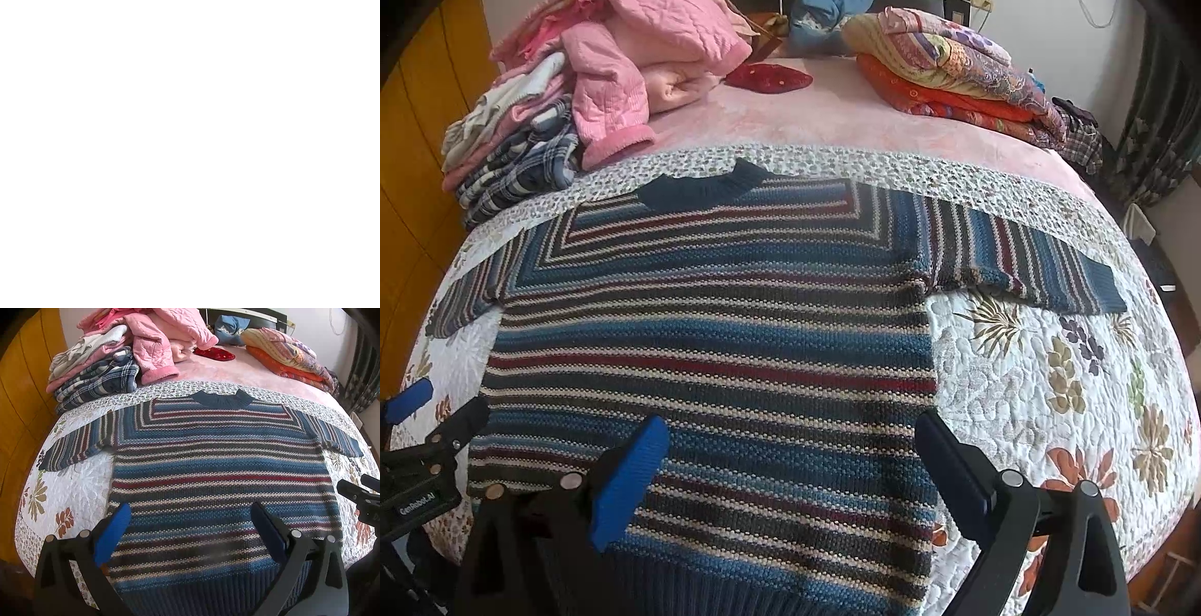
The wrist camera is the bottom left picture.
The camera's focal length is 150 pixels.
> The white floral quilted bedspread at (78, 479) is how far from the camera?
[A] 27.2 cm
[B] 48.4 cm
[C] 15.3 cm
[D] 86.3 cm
A
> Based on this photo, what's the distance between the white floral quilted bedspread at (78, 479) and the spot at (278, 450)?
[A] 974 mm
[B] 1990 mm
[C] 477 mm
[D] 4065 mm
C
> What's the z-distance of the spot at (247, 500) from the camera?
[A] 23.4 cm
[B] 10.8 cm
A
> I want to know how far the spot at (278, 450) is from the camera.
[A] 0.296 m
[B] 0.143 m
A
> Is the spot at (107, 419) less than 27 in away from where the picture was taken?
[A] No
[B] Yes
B
